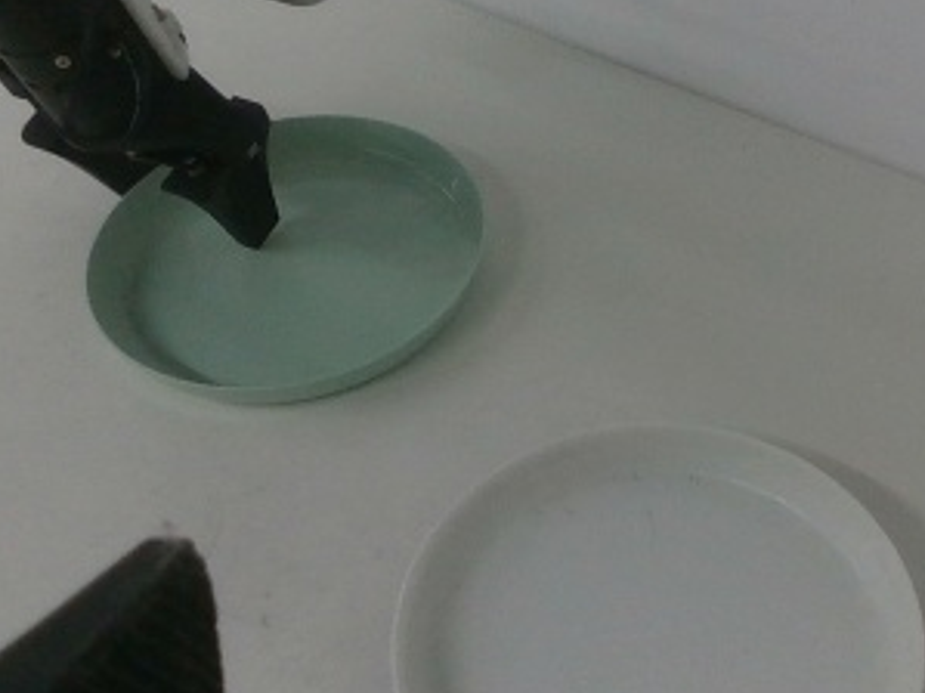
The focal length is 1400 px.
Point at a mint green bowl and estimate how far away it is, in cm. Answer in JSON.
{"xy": [292, 320], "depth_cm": 63.3}
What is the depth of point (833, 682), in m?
0.50
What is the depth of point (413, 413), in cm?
59.6
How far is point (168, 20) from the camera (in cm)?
60.0
